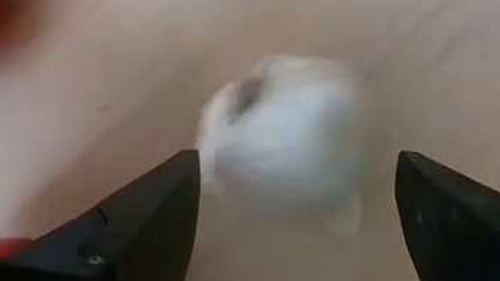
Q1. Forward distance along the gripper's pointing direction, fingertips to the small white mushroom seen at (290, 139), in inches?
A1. 1.3

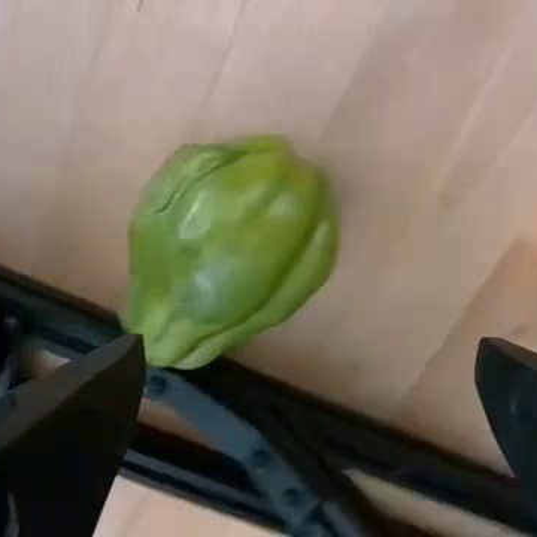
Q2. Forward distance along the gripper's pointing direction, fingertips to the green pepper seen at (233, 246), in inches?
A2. 2.2

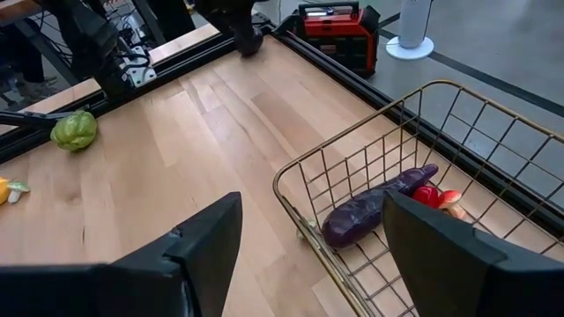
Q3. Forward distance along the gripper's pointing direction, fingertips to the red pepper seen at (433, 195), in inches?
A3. 8.0

